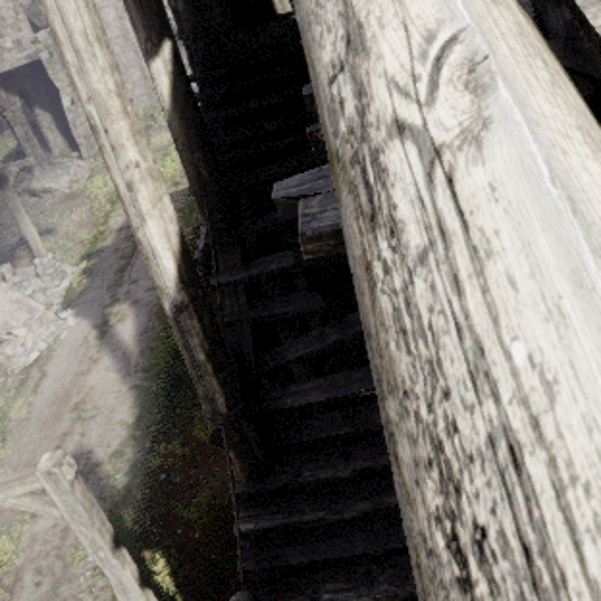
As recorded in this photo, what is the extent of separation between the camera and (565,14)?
3.06 meters

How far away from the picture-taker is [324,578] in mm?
6788

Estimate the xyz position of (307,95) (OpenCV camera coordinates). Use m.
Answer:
(0.06, -1.86, 5.31)

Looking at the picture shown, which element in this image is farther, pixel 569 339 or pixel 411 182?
pixel 411 182

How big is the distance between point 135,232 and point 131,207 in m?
0.27

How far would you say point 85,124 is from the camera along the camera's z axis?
31.1 m

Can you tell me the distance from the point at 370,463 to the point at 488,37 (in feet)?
19.9

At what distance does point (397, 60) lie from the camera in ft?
4.01

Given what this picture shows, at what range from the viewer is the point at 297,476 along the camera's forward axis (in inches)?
275

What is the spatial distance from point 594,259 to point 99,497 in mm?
14085

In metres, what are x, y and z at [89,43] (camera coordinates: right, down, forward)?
(-1.69, -2.06, 4.56)

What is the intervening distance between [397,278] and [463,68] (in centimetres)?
43

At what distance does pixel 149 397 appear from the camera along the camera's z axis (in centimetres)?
1559

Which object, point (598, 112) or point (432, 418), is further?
point (598, 112)

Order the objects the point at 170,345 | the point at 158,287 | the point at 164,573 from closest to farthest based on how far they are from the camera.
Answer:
1. the point at 158,287
2. the point at 164,573
3. the point at 170,345

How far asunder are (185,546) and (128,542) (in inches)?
46.6

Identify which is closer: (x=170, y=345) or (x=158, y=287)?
(x=158, y=287)

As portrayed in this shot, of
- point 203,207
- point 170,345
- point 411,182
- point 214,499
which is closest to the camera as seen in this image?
point 411,182

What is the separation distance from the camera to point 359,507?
6.79m

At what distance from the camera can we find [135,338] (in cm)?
1759

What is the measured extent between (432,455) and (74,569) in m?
13.1

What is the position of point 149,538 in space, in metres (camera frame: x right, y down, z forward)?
(-2.89, 4.32, 12.44)

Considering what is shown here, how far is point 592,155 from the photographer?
107cm
